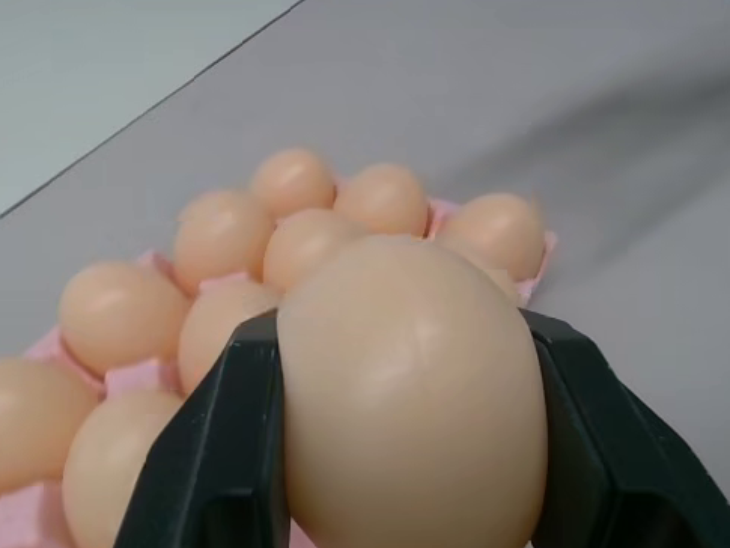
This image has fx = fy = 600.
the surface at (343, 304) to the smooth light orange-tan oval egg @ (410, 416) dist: 0.7 inches
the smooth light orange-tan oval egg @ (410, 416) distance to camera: 2.6 inches
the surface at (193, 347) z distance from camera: 6.6 inches
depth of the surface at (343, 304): 3.0 inches
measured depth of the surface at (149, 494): 2.4 inches
